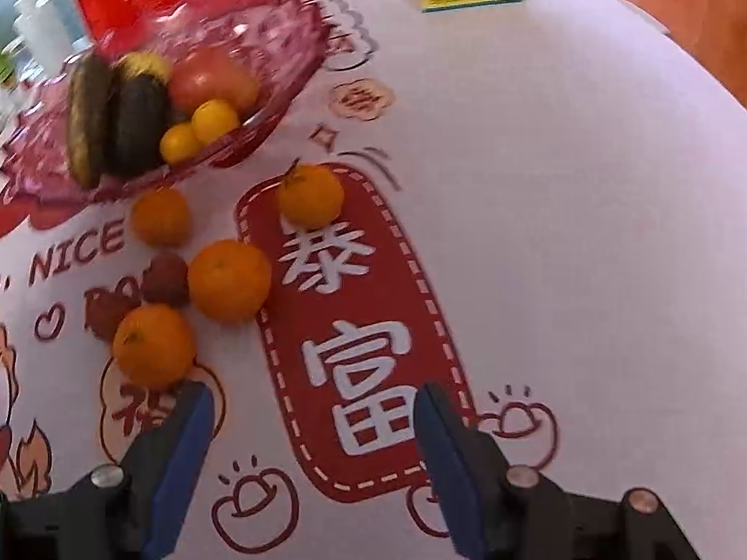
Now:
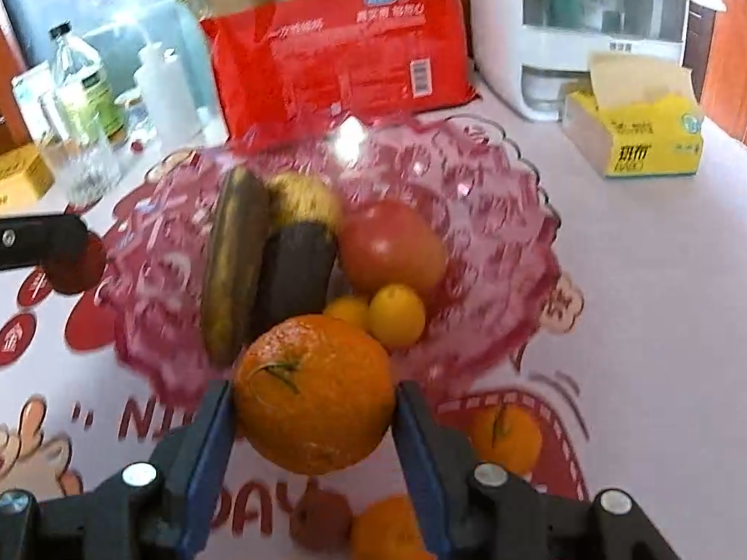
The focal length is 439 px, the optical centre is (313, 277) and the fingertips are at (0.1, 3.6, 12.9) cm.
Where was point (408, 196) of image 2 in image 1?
[235, 51]
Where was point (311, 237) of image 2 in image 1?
[143, 85]
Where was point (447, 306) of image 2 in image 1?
[257, 111]
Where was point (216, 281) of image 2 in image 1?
[72, 124]
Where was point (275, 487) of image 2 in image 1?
[141, 275]
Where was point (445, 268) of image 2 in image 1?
[258, 90]
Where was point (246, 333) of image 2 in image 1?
[103, 161]
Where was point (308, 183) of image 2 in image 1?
[147, 54]
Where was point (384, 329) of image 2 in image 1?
[201, 130]
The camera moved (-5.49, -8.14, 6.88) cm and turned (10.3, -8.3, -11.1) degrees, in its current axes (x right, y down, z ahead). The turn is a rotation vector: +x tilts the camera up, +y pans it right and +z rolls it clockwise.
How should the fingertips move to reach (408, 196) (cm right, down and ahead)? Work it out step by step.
Match in image 1: (235, 51)
Lens distortion: too large to triangulate
Depth by eye ≈ 32.5 cm
Right of the camera ≈ 7.3 cm
Down from the camera ≈ -6.1 cm
Offset = (right, down, depth) - fingertips = (7.3, -6.1, 32.5) - (0.1, 3.6, 12.9) = (7.2, -9.7, 19.6) cm
Would the fingertips close on that exact spot? no
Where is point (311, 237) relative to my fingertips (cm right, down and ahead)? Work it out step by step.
Match in image 1: (143, 85)
Lens distortion: too large to triangulate
Depth by eye ≈ 24.3 cm
Right of the camera = (x - centre x) · depth / focal length = (311 - 313) · 24.3 / 439 = -0.1 cm
Down from the camera = (y - centre y) · depth / focal length = (237 - 277) · 24.3 / 439 = -2.2 cm
Offset = (right, down, depth) - fingertips = (-0.1, -2.2, 24.3) - (0.1, 3.6, 12.9) = (-0.2, -5.8, 11.4) cm
Would the fingertips close on that exact spot? no
